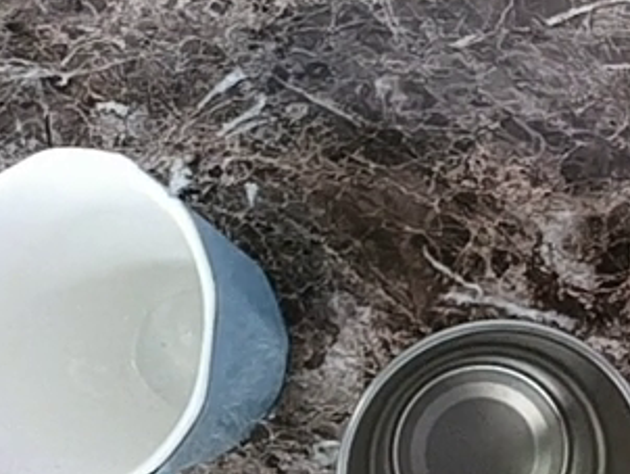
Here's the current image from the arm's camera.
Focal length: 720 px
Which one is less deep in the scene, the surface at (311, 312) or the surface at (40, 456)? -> The surface at (40, 456)
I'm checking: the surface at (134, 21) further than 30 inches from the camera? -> Nope
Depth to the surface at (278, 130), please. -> 11 inches
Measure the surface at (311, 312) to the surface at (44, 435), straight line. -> 5 inches
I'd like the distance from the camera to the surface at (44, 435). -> 7 inches
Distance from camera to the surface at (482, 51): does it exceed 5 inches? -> Yep
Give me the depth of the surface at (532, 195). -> 10 inches
